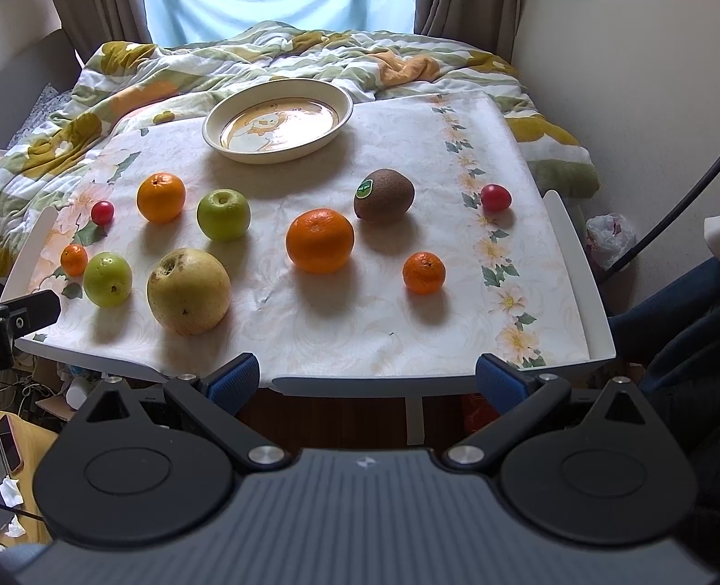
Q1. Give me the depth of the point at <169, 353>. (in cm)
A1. around 25 cm

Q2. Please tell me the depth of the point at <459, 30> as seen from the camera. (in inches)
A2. around 42 in

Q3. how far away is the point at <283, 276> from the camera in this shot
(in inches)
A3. around 11 in

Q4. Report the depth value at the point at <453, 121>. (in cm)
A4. around 41 cm

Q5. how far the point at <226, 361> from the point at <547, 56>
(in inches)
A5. around 50 in

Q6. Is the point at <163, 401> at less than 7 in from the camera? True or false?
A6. true

